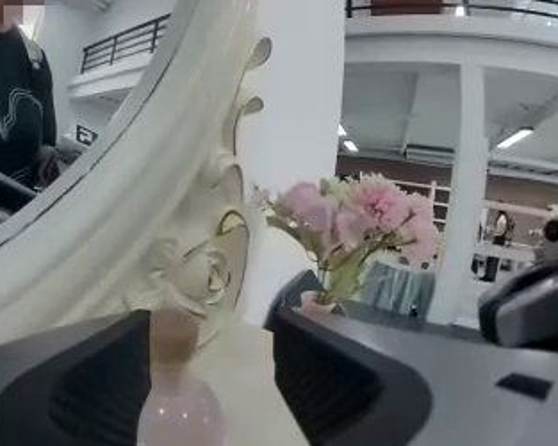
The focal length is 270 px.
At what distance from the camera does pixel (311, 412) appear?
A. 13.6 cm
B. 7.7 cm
B
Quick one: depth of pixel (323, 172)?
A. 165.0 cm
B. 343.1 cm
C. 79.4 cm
C
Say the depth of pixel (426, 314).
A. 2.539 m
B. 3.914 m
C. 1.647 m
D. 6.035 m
A
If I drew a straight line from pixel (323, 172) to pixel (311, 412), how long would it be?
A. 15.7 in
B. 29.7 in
B
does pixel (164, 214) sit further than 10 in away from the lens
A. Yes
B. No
B
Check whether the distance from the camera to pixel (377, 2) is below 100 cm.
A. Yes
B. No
B
